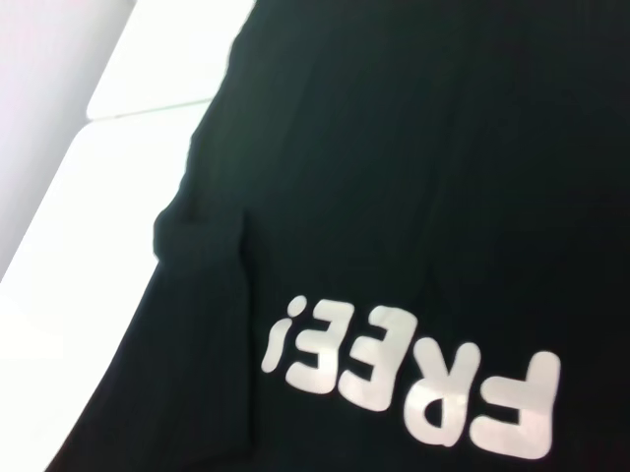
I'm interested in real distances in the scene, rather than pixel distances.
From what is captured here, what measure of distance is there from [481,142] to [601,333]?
0.127 meters

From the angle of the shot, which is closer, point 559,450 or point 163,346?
point 559,450

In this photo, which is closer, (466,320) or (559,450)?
(559,450)

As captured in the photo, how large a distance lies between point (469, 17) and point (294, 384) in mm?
252

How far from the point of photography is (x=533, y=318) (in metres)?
0.272

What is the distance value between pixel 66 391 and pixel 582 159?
16.48 inches

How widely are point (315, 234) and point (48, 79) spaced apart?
1.684 feet

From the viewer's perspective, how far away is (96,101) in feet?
2.328

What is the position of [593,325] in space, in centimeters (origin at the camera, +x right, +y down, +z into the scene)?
(11.5, 3.7, 25.4)

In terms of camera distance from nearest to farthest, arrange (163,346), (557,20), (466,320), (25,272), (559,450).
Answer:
(559,450)
(466,320)
(557,20)
(163,346)
(25,272)

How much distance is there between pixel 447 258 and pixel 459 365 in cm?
5.8

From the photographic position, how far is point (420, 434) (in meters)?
0.281

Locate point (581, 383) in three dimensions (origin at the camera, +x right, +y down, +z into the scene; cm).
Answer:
(10.7, 6.0, 24.7)

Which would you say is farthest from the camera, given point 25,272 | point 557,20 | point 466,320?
point 25,272

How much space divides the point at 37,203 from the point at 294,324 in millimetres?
511

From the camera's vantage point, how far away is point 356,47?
0.440 metres

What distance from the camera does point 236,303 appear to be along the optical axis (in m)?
0.394

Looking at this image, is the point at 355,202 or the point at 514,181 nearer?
the point at 514,181

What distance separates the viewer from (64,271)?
1.898 ft

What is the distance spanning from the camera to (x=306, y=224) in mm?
392

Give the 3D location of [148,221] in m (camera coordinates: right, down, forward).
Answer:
(-0.151, -0.014, 0.525)

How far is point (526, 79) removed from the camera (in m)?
0.332

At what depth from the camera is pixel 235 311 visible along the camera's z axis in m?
0.392
